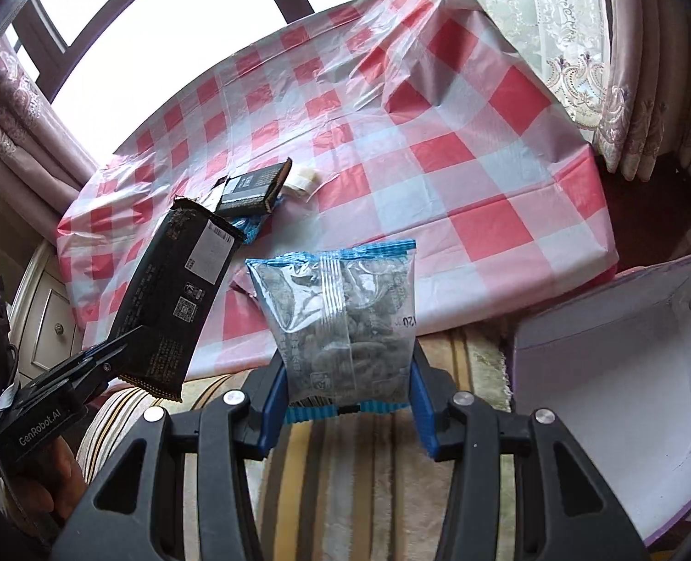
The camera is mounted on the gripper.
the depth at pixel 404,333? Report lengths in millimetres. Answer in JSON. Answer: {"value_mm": 102}
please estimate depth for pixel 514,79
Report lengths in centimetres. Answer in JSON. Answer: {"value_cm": 18.9}
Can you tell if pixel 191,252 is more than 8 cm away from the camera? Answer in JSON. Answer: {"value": true}
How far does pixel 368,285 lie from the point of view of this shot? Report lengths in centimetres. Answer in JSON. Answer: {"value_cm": 11.2}
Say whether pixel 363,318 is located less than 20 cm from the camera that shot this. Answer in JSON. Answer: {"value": true}
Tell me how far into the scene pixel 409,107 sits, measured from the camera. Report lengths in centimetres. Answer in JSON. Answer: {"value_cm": 31.1}
